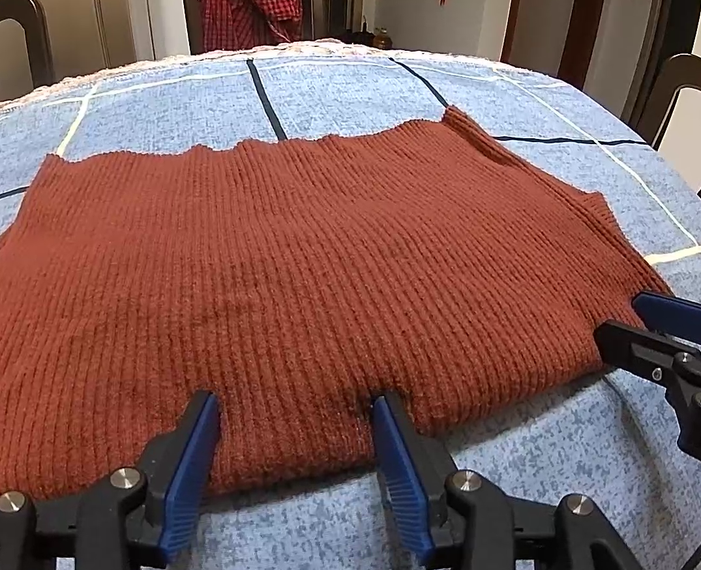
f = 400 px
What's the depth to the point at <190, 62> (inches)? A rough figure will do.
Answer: 14 in.
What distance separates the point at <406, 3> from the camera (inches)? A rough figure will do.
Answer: 96 in.
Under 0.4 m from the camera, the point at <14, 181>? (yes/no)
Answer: Yes.
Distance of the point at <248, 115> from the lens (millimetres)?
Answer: 279 mm.
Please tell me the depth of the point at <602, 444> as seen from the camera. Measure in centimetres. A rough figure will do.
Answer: 13 cm.
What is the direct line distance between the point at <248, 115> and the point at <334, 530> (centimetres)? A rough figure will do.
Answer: 28 cm.
